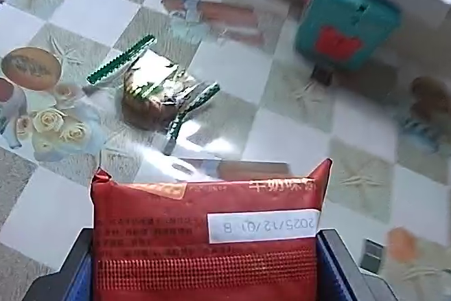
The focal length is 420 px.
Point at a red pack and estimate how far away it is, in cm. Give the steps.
Location: (186, 258)
Endpoints: (92, 255), (315, 245)
Apparent span = √((315 − 92)² + (255 − 245)²) = 223 px
Real span ≈ 5.8 cm
Depth = focal length × real span ÷ apparent span = 420 × 5.8 ÷ 223 = 10.9 cm
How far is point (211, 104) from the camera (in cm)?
33.9
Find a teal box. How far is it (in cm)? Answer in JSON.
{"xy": [346, 22], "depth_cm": 34.1}
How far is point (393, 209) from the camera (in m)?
0.32
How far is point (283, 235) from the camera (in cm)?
10.8
